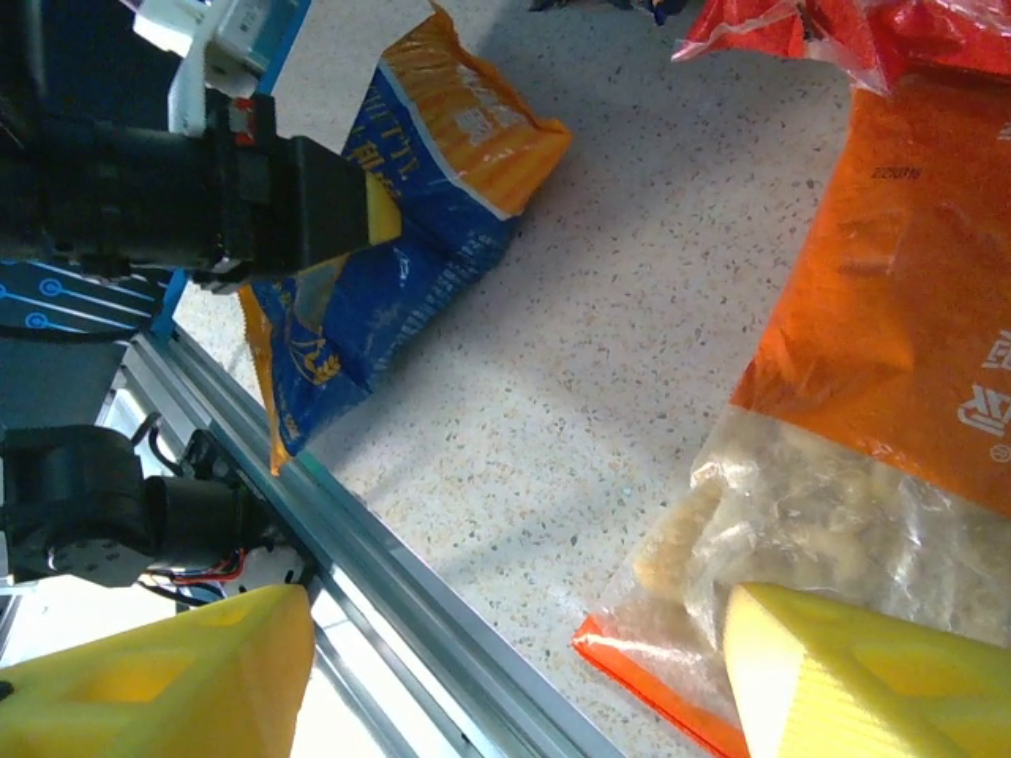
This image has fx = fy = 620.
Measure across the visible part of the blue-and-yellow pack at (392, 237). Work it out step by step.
True size ≈ 23.5 cm
Endpoints: (273, 437), (493, 70)
Apparent size = √((493 − 273)² + (437 − 70)²) = 428 px
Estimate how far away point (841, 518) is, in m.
0.195
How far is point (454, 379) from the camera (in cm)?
36.5
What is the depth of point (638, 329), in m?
0.300
